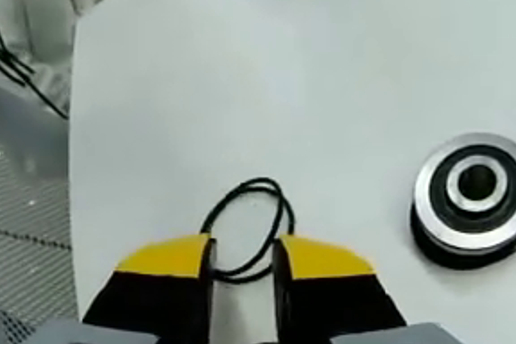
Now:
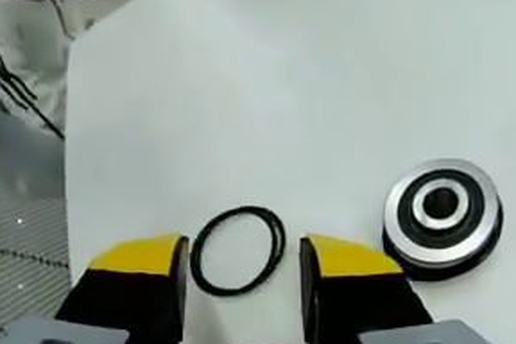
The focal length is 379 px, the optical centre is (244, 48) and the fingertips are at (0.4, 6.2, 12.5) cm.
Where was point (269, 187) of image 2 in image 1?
[284, 164]
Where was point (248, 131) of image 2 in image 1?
[260, 105]
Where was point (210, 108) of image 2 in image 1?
[220, 82]
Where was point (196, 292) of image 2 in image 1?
[219, 287]
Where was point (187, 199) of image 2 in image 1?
[200, 180]
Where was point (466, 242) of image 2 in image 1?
[504, 226]
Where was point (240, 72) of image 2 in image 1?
[252, 45]
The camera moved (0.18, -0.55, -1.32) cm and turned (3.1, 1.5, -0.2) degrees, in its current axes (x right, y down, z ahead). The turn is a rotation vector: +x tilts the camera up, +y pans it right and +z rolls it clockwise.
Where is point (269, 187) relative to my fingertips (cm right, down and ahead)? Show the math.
Match in image 1: (284, 164)
Lens distortion: small
Without the rotation = (284, 164) rotated by (-3.1, -1.5, 0.2) degrees = (274, 187)
Parallax in x = 274 - 269 = 5 px, too small to triangulate
Depth ~ 17.0 cm
Right of the camera ~ 1.2 cm
Down from the camera ~ 6.5 cm
From the fingertips = (right, down, depth) - fingertips = (1.2, 6.5, 17.0) - (0.4, 6.2, 12.5) = (0.8, 0.3, 4.5) cm
Would closing now pinch that exact spot? no
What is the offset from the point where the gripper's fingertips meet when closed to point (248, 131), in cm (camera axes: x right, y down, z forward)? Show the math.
Match in image 1: (260, 105)
Lens distortion: small
Without the rotation = (260, 105) rotated by (-3.1, -1.5, 0.2) degrees = (250, 126)
Parallax in y = 126 - 131 = -5 px, too small to triangulate
Depth ~ 20.8 cm
Right of the camera = (x - centre x) * depth / focal length = (248 - 244) * 20.8 / 379 = 0.2 cm
Down from the camera = (y - centre y) * depth / focal length = (131 - 48) * 20.8 / 379 = 4.6 cm
From the fingertips = (right, down, depth) - fingertips = (0.2, 4.6, 20.8) - (0.4, 6.2, 12.5) = (-0.2, -1.6, 8.3) cm
Would closing now pinch that exact spot? no
